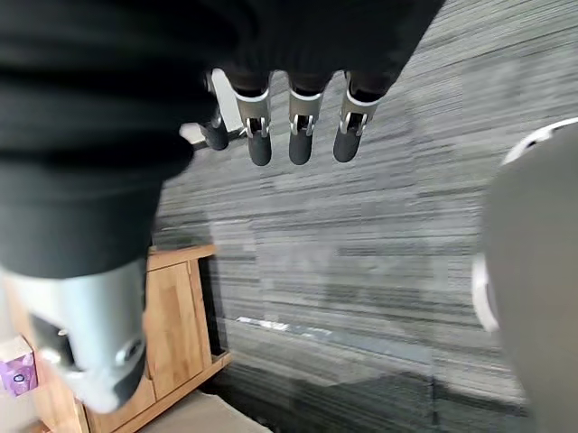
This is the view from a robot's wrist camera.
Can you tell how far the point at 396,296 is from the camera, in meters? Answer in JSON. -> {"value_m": 0.606}
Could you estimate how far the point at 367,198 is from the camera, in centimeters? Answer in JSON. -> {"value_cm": 64.5}
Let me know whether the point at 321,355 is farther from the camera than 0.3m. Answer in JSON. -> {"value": true}
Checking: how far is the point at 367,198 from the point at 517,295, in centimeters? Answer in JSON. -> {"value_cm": 55.4}
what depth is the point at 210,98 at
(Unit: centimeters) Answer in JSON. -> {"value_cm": 6.2}
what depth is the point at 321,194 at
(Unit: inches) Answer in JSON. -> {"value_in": 28.2}
